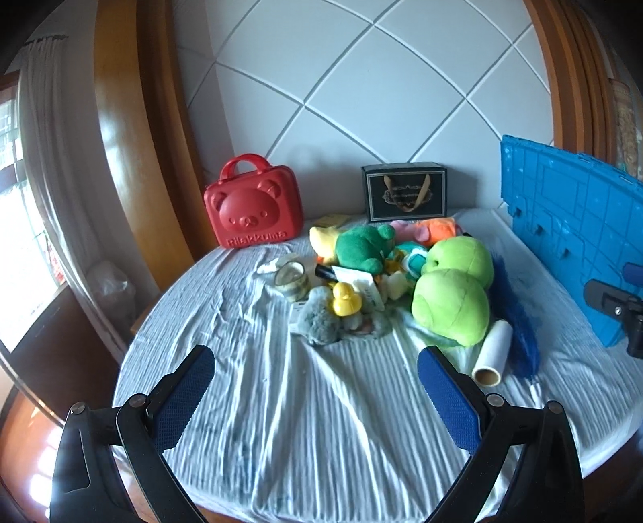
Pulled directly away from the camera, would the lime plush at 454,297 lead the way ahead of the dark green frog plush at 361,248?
No
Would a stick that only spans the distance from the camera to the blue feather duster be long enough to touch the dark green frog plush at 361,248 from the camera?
No
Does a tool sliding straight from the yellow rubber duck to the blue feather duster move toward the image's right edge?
Yes
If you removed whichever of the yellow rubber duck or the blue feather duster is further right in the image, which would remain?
The yellow rubber duck
